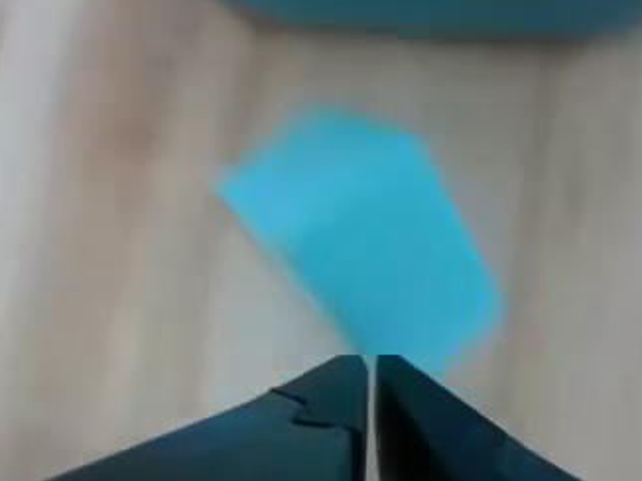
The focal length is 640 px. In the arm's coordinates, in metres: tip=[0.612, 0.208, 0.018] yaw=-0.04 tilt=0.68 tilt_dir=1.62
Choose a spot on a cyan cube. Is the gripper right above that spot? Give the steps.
Cyan cube: pixel (361, 251)
Where the gripper would land: (367, 393)
Gap right in the picture ≈ -0.001 m
Gap up in the picture ≈ 0.027 m
Picture right, in the arm's axes = (cos(yaw), sin(yaw)) = (cos(-0.04), sin(-0.04)) = (0.999, -0.040)
Picture up, in the arm's axes = (-sin(yaw), cos(yaw)) = (0.040, 0.999)
Move = gap right · picture right + gap up · picture up = -0.001 · (0.999, -0.040) + 0.027 · (0.040, 0.999) = (0.000, 0.027) m
New position = tip + move = (0.612, 0.208) + (0.000, 0.027) = (0.612, 0.235) m
Length of the move = √(0.000² + 0.027²) = 0.027 m
Lined up (within 0.02 m)? 0.027 ≥ 0.02, so no
